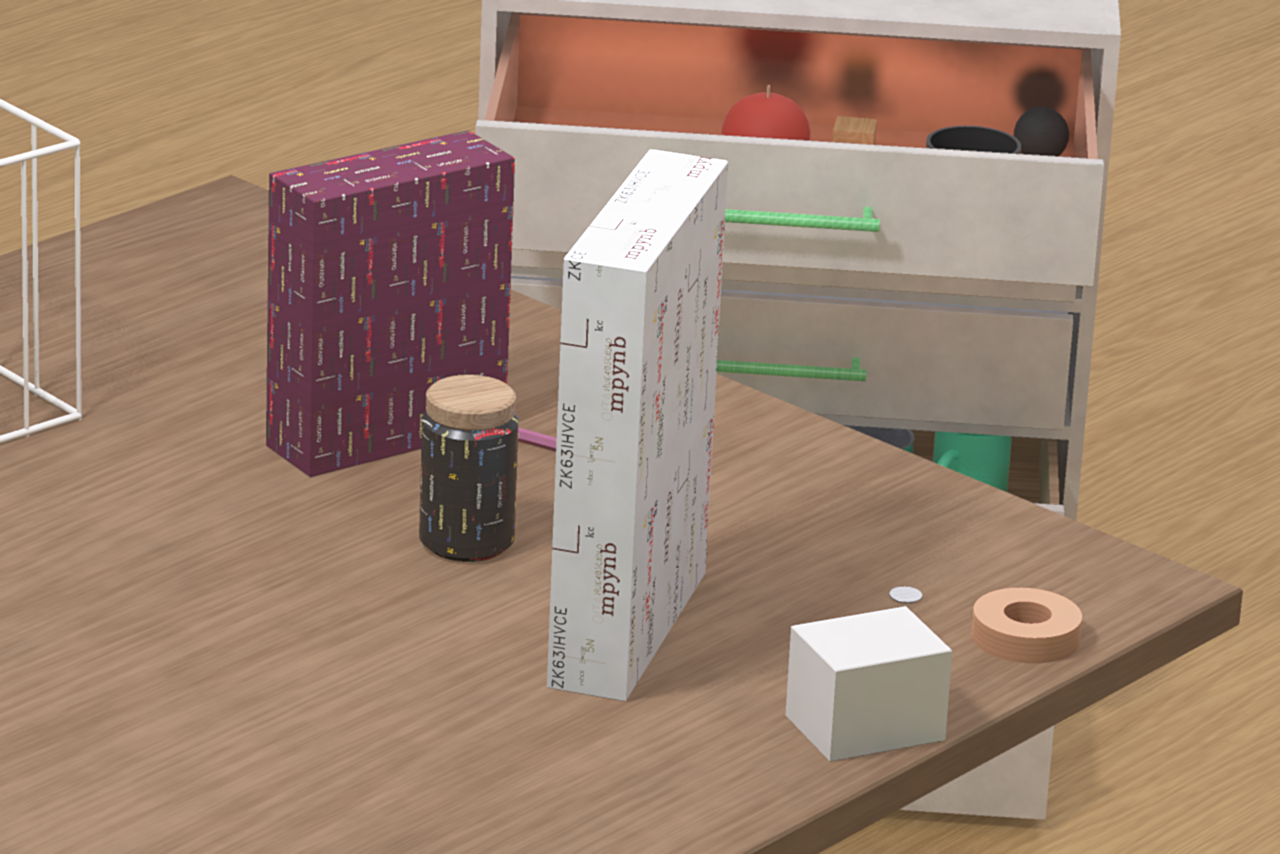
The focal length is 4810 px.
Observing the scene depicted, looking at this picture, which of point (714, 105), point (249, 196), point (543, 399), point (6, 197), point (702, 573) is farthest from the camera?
point (6, 197)

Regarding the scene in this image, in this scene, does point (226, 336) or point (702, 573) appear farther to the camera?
point (226, 336)

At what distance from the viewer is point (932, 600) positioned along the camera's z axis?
321.2 cm

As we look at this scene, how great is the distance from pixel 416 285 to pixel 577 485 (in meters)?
0.365

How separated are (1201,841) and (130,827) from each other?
1547 millimetres

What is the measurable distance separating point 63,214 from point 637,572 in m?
2.445

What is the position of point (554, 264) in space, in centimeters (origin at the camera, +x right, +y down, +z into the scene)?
(-7.7, -14.5, 430.3)

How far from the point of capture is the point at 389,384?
334.9 cm

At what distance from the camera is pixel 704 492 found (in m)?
3.191

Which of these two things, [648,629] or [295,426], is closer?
[648,629]

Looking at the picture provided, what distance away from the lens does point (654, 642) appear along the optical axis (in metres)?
3.117

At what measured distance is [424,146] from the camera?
131.85 inches

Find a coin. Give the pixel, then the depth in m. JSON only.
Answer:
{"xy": [905, 595], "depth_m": 3.212}

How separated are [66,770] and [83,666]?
13.5 centimetres

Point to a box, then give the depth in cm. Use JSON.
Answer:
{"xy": [383, 293], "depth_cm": 331.6}

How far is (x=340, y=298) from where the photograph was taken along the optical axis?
10.811ft

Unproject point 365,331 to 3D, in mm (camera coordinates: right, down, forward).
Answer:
(-189, -66, 3319)

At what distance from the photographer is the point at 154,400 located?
344.3 cm

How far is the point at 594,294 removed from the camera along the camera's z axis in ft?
9.690
